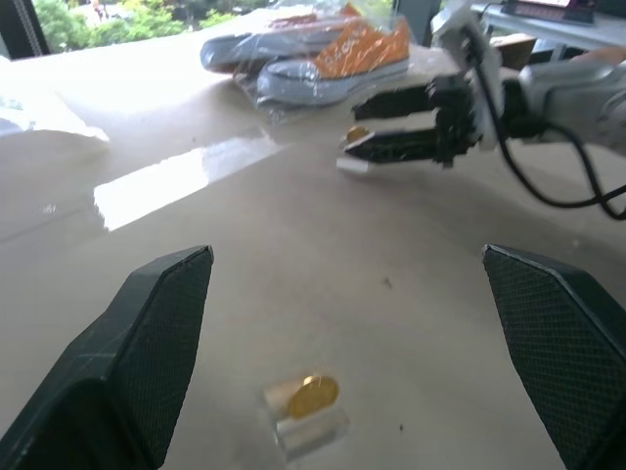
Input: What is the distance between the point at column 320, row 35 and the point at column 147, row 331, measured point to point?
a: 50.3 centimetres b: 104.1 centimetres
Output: a
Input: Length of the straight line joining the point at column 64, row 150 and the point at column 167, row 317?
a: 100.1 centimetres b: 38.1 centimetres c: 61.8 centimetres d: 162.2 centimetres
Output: b
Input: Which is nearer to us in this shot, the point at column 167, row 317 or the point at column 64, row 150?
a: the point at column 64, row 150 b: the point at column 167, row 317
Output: b
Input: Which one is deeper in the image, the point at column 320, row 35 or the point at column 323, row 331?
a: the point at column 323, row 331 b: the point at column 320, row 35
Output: b
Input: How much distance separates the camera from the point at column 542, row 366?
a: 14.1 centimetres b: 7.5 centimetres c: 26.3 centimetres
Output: b
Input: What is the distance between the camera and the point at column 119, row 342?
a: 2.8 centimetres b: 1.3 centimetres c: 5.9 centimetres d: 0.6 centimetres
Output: c
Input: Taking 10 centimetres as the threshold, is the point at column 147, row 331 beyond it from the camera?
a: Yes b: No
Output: b
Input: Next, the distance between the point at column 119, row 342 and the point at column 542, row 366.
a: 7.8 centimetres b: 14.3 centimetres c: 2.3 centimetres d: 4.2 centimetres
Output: a
